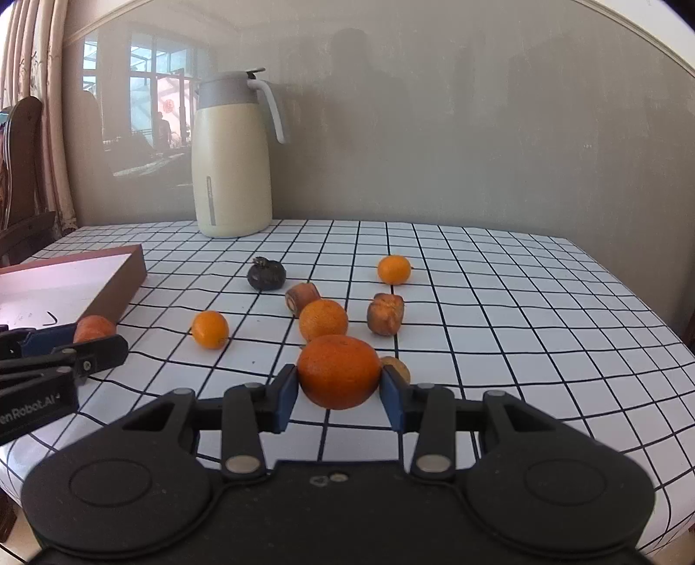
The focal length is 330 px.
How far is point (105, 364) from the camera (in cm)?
13.0
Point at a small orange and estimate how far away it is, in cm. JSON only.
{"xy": [339, 369], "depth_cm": 12.7}
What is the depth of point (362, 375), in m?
0.128
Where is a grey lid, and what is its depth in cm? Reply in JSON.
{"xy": [225, 89], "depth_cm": 39.2}
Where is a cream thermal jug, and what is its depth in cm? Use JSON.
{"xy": [230, 163], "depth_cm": 44.1}
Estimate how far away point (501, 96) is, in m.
0.451
